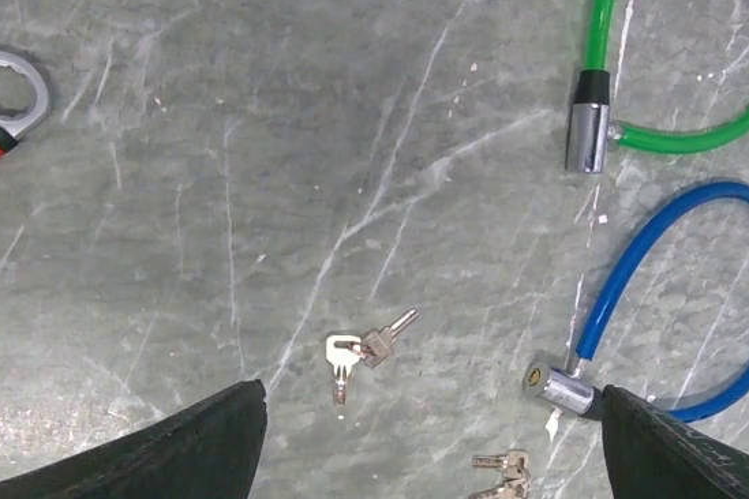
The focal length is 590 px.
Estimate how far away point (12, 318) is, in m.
0.26
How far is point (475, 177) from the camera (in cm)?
34.1
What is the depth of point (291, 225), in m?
0.30
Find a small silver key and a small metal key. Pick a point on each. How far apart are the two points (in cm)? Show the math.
Small silver key: at (381, 337), depth ≈ 33.3 cm
Small metal key: at (341, 344), depth ≈ 32.4 cm
Offset across the image ≈ 2.1 cm
Depth offset = 33.3 − 32.4 = 0.9 cm
Distance = √(offset across the image² + depth offset²) = √(2.1² + 0.9²) = 2.3 cm
